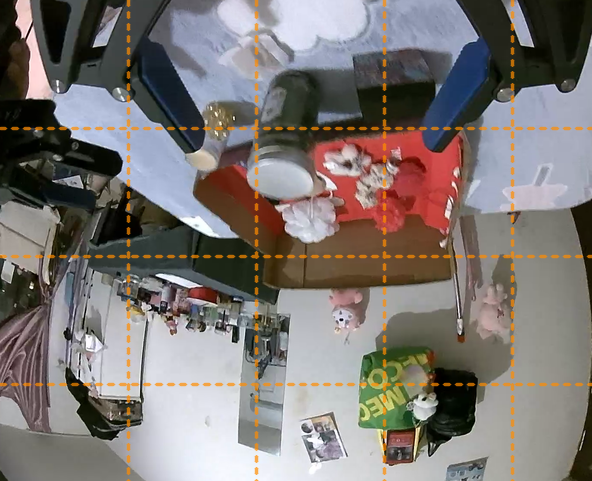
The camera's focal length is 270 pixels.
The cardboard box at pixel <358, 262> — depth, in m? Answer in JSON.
{"estimate_m": 0.490}
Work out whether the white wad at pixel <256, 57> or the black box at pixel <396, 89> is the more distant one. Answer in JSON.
{"estimate": "white wad"}
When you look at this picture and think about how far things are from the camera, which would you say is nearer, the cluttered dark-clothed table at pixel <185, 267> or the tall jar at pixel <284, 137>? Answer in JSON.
{"estimate": "tall jar"}
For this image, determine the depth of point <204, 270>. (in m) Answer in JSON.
{"estimate_m": 1.007}
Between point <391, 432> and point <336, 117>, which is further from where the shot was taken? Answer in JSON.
{"estimate": "point <391, 432>"}
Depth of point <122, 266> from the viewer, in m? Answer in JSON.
{"estimate_m": 1.204}
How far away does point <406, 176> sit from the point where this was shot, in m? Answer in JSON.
{"estimate_m": 0.331}
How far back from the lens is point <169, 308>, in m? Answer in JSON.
{"estimate_m": 1.423}
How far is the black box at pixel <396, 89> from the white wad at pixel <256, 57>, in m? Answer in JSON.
{"estimate_m": 0.135}
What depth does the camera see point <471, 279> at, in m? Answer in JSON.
{"estimate_m": 1.074}
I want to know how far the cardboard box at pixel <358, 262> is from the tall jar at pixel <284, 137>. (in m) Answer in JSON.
{"estimate_m": 0.340}
